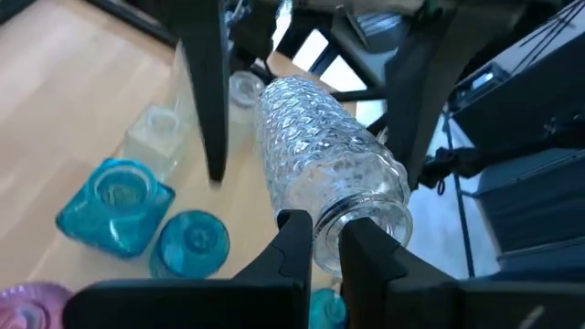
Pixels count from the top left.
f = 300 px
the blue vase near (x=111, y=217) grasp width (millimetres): 66
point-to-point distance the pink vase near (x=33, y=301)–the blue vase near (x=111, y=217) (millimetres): 66
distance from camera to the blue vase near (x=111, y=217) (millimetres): 220
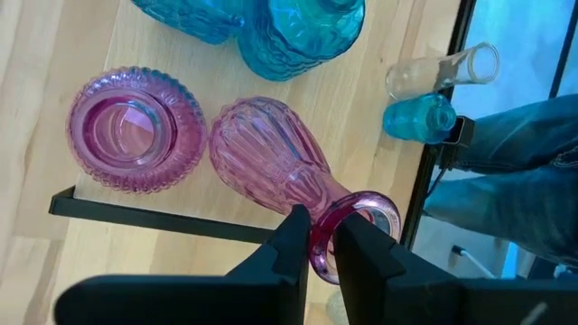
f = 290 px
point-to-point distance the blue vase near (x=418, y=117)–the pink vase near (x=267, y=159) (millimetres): 304
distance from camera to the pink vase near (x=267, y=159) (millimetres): 154
